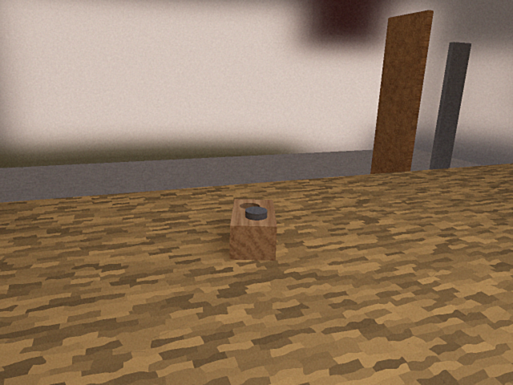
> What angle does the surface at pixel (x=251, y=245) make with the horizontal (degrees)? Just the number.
90
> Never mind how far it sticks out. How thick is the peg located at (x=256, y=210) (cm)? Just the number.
3
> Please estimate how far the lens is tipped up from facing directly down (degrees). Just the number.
73
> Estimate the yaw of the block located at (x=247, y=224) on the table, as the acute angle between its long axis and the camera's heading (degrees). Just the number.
1
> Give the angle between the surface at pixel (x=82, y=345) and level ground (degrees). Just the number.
0
